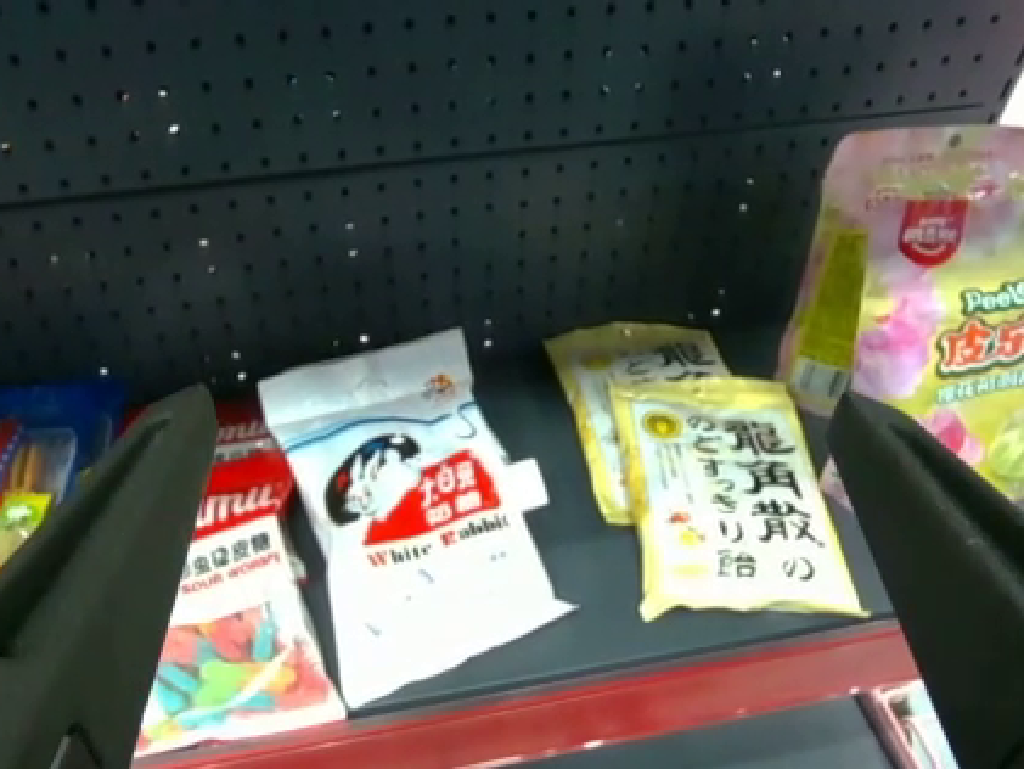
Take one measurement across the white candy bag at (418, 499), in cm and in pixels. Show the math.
Actual size ≈ 12.5 cm
Edge pixels: (320, 540), (507, 464)
Size in pixels = √((507 - 320)² + (540 - 464)²) = 202 px
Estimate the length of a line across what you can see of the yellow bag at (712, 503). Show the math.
Actual size ≈ 12.5 cm
Edge pixels: (634, 514), (818, 489)
Size in pixels = √((818 - 634)² + (514 - 489)²) = 186 px
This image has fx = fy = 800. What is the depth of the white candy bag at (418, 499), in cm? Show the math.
Depth = focal length × actual size / size in pixels = 800 × 12.5 / 202 = 49.5 cm
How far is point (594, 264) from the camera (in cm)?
61.4
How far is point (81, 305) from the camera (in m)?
0.551
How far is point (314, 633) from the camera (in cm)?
45.7
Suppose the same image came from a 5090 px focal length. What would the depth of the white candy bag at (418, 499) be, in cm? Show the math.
Depth = focal length × actual size / size in pixels = 5090 × 12.5 / 202 = 315.0 cm
